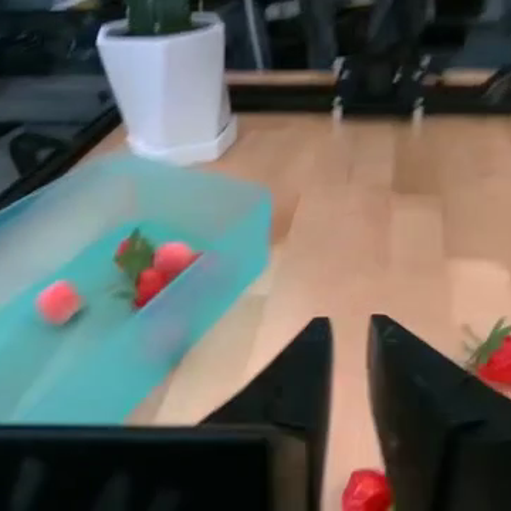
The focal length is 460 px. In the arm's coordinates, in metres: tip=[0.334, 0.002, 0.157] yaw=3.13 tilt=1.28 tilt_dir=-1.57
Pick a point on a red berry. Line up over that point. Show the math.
Red berry: pixel (365, 488)
Where the gripper would land: below the picture
Offset right in the picture ~ 0.011 m
Offset up in the picture ~ 0.035 m
Picture right, in the arm's axes = (cos(yaw), sin(yaw)) = (cos(3.13), sin(3.13)) = (-1.000, 0.012)
Picture up, in the arm's axes = (-sin(yaw), cos(yaw)) = (-0.012, -1.000)
Move = offset right * picture right + offset up * picture up = 0.011 * (-1.000, 0.012) + 0.035 * (-0.012, -1.000) = (-0.011, -0.035) m
Target = tip + move = (0.334, 0.002) + (-0.011, -0.035) = (0.323, -0.033) m
Length of the move = sqrt((-0.011)**2 + (-0.035)**2) = 0.037 m
Lined up before the move (within 0.02 m)? 0.037 >= 0.02, so no
